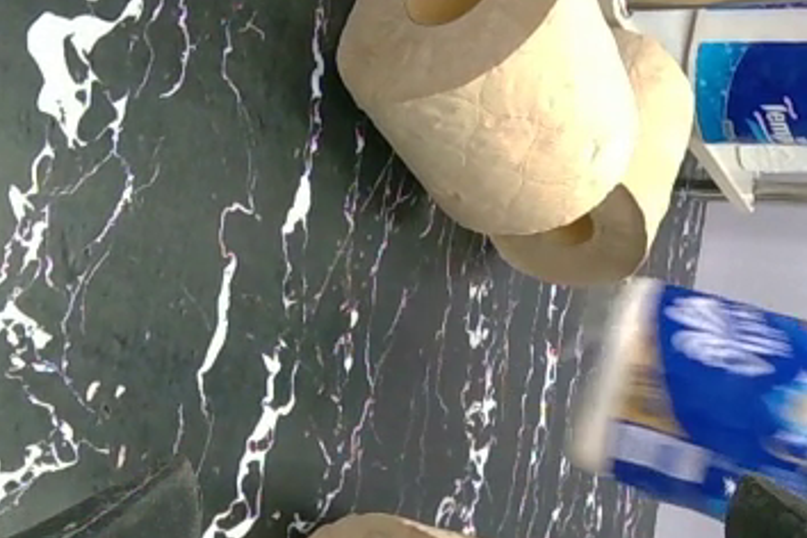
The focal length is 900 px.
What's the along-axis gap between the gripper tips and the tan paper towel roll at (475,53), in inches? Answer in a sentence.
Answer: Counting only the direction the gripper points, the tan paper towel roll at (475,53) is ahead of the jaw tips by 10 inches.
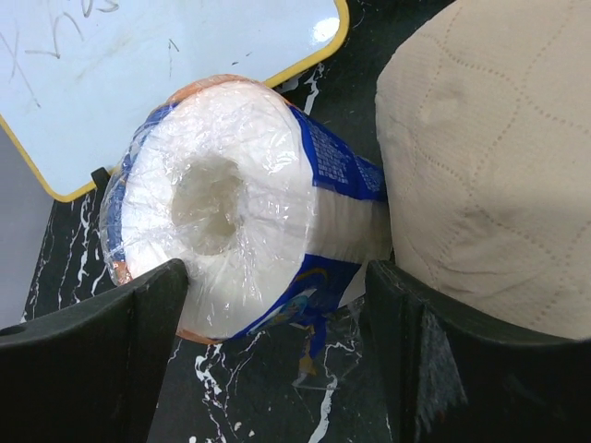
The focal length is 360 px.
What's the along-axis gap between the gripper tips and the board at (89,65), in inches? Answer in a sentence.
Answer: Counting only the direction the gripper points, the board at (89,65) is ahead of the jaw tips by 7 inches.
